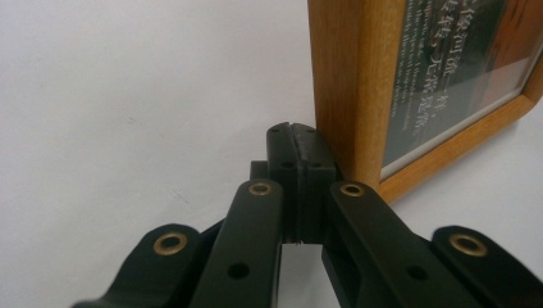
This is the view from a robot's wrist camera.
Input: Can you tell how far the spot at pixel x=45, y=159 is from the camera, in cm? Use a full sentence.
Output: Seen from the camera, the spot at pixel x=45, y=159 lies at a depth of 12 centimeters.
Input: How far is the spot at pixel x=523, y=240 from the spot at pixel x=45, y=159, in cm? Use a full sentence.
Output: distance from the spot at pixel x=523, y=240 to the spot at pixel x=45, y=159 is roughly 21 centimeters
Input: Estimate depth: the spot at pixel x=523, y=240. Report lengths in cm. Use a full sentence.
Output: The distance from the camera to the spot at pixel x=523, y=240 is 12 centimeters.
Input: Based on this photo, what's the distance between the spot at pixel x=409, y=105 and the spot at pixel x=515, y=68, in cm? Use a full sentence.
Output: The distance separating the spot at pixel x=409, y=105 and the spot at pixel x=515, y=68 is roughly 7 centimeters.
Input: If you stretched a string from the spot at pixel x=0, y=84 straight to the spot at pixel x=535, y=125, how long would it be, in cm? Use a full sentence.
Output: Measured in 3D, the distance from the spot at pixel x=0, y=84 to the spot at pixel x=535, y=125 is 27 centimeters.
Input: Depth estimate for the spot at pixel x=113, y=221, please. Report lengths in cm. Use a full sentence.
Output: The distance between the camera and the spot at pixel x=113, y=221 comes out to 11 centimeters.
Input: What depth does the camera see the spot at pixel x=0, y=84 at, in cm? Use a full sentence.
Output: The range from the camera to the spot at pixel x=0, y=84 is 13 centimeters.
